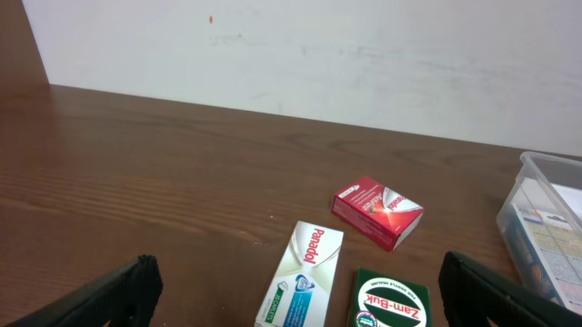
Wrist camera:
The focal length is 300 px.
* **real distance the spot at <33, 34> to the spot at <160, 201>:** 50.0 cm
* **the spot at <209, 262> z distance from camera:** 29.1 cm
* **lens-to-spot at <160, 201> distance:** 35.9 cm
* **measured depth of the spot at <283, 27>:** 52.3 cm
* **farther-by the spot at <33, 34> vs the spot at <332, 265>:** 29.7 cm
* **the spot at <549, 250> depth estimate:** 27.9 cm
